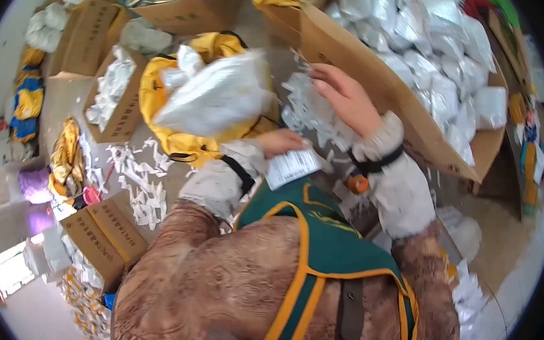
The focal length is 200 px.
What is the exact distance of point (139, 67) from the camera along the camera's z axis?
987mm

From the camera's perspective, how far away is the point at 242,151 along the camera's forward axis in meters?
0.400

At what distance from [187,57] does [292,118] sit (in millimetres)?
769

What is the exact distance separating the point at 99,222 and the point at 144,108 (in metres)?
1.481

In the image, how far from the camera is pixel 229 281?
156 millimetres

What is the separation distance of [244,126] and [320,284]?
0.566 metres

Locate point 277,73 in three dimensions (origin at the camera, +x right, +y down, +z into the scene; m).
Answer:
(0.043, -0.623, 1.159)

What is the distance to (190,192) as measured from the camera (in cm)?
33.7

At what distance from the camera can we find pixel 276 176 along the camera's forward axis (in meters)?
0.484

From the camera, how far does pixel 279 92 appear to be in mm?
1179

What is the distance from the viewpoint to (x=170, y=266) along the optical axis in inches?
6.13

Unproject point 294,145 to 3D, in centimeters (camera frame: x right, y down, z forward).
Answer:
(5.5, -5.8, 46.0)

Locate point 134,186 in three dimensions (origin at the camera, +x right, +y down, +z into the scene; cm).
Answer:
(-124.5, 15.4, 144.9)

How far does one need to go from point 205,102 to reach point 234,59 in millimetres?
89

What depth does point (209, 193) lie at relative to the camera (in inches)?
13.69

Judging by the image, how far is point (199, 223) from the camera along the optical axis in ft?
0.904
